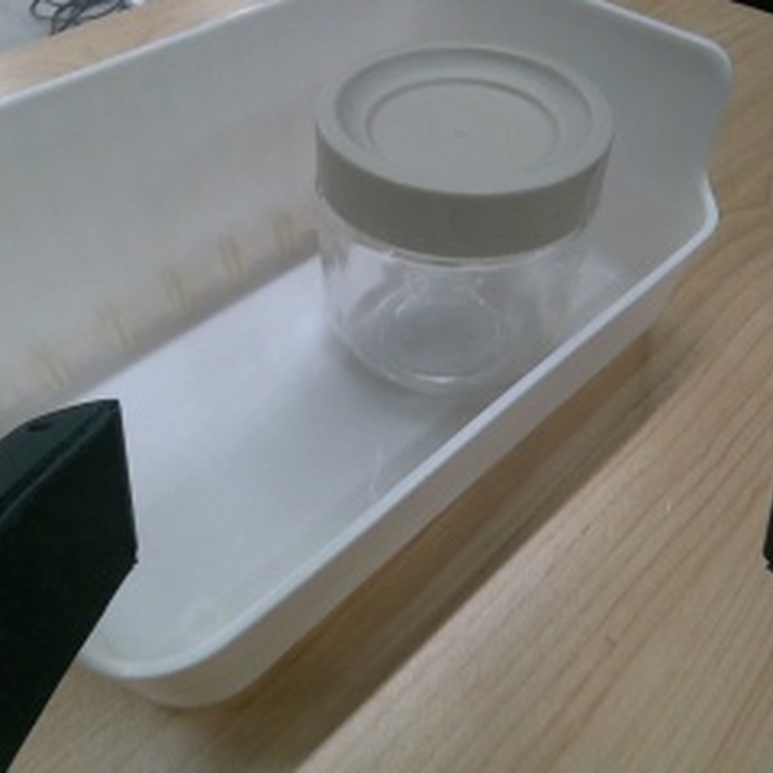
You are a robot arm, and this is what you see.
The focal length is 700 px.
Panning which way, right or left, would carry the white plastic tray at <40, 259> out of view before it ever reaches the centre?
Right

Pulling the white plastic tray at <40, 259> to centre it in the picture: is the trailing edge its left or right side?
Left

